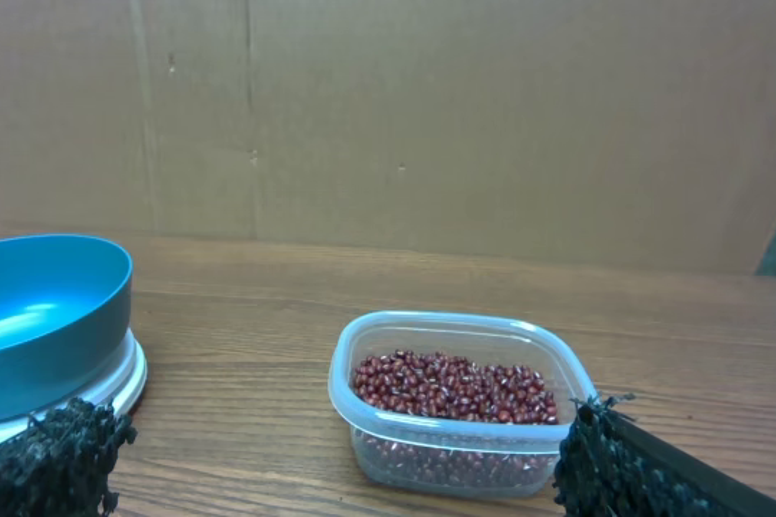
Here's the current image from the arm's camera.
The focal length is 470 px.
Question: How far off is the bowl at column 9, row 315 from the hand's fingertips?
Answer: About 39 centimetres.

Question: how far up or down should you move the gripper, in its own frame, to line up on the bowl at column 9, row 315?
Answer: 13 centimetres down.

